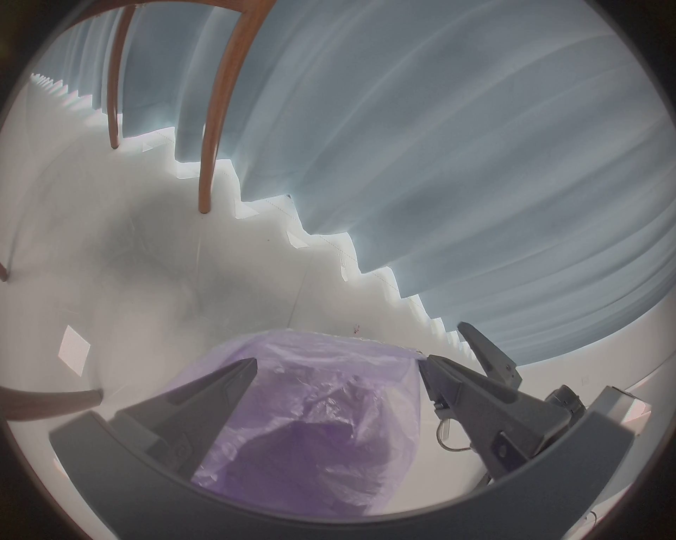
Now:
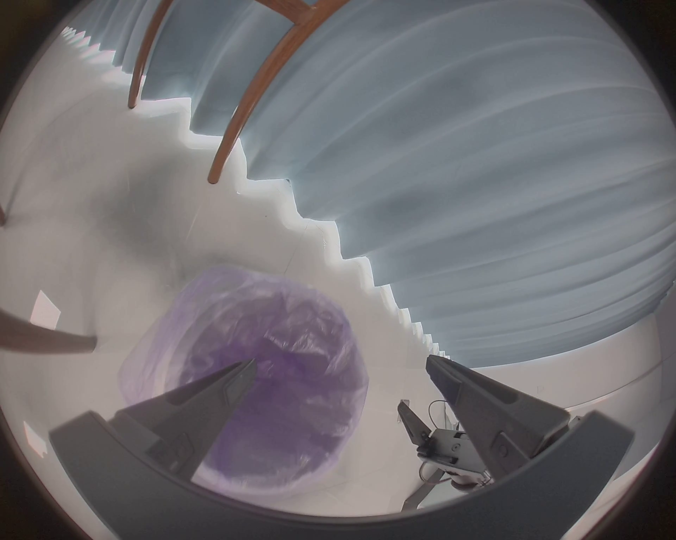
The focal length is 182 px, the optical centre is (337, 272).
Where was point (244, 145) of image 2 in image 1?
[235, 165]
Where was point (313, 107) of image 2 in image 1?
[296, 107]
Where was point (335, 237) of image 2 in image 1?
[349, 250]
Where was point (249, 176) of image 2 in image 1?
[244, 198]
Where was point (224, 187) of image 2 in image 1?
[221, 214]
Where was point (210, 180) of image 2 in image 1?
[201, 210]
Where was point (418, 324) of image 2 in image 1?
[454, 332]
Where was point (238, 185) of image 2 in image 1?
[236, 209]
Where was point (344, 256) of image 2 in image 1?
[363, 270]
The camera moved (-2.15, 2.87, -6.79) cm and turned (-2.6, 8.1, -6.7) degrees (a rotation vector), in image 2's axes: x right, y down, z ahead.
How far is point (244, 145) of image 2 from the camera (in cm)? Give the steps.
Same point in image 1: (235, 165)
Lens distortion: too large to triangulate
Estimated depth: about 40.6 cm
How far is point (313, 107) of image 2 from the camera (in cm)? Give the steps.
Same point in image 1: (296, 107)
Lens distortion: too large to triangulate
Estimated depth: about 28.9 cm
